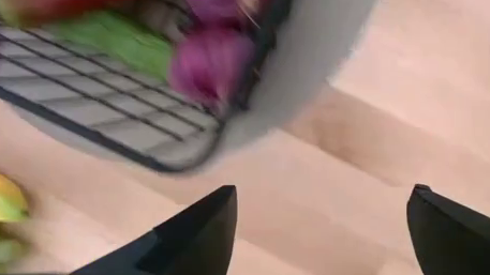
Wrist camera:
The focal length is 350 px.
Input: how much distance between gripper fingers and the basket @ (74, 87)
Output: About 27.1 centimetres from the basket @ (74, 87).
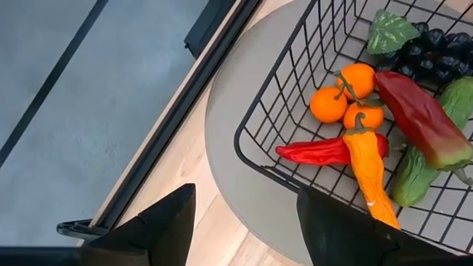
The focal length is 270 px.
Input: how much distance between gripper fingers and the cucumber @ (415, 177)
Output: About 27.3 centimetres from the cucumber @ (415, 177).
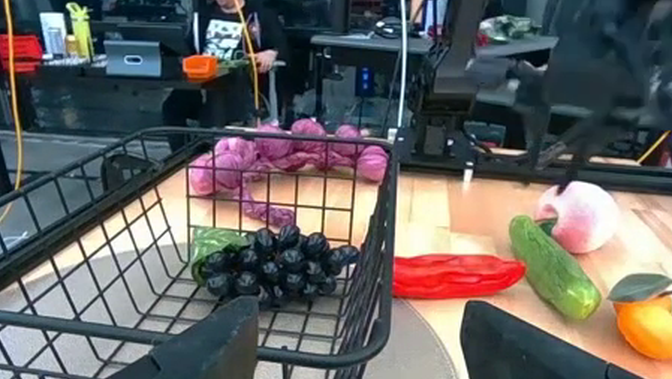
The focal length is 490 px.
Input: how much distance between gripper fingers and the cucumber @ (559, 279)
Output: About 37.5 centimetres from the cucumber @ (559, 279).
